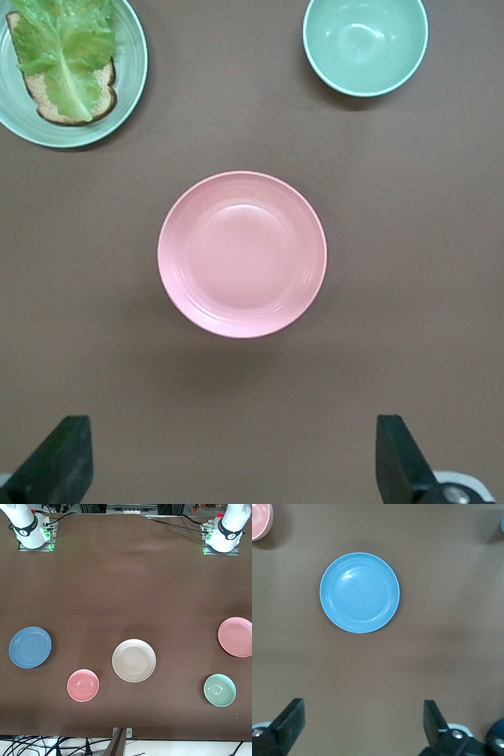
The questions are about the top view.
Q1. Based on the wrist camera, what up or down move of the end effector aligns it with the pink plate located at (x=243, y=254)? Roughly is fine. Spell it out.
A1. up by one centimetre

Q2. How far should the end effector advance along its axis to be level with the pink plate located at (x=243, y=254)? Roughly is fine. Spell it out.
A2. forty-three centimetres

